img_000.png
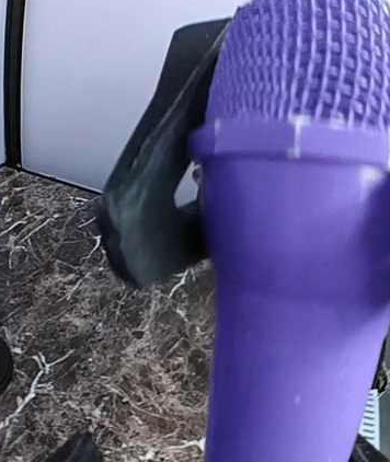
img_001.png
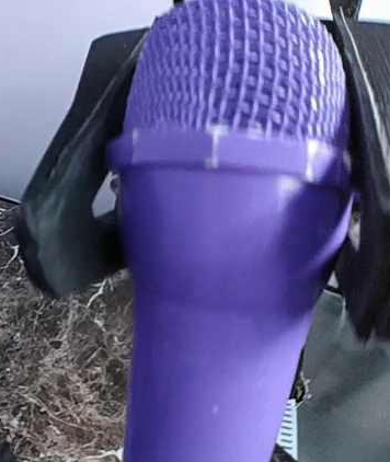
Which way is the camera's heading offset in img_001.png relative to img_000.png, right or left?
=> Right
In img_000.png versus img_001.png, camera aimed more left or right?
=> Left
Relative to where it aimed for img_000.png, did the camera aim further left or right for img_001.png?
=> Right
